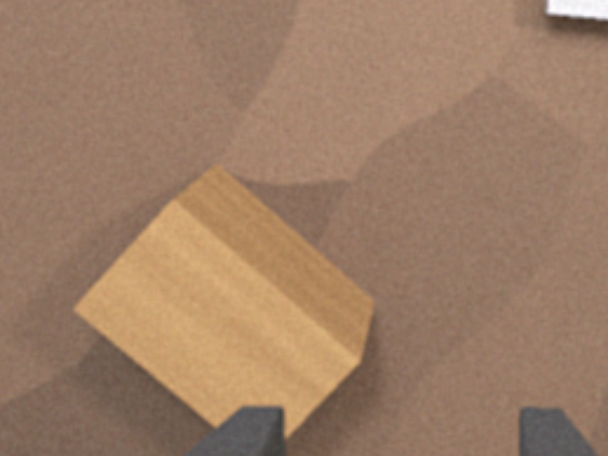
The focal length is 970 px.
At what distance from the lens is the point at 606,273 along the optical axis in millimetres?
264

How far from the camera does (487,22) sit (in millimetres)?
251

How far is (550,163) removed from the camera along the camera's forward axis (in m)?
0.258

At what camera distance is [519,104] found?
0.255 metres

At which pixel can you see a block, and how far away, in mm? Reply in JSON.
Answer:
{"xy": [231, 306], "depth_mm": 238}
